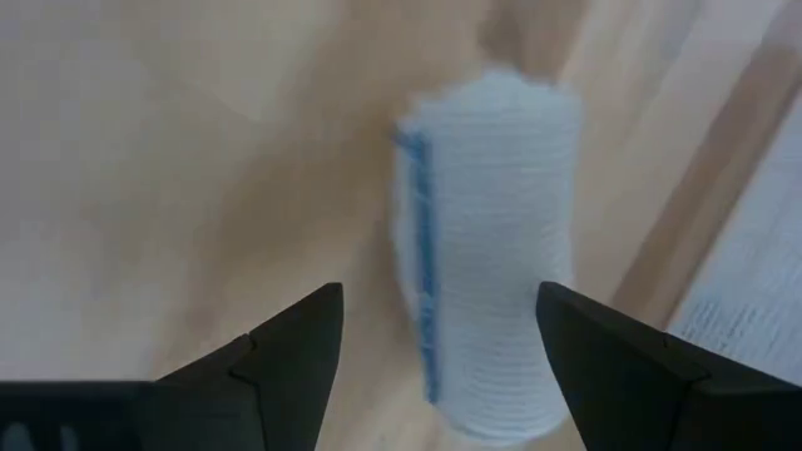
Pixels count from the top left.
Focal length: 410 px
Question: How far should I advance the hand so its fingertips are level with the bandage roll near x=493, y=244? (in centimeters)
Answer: 1.2cm.

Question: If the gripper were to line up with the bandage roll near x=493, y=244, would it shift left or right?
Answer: Looks like right.

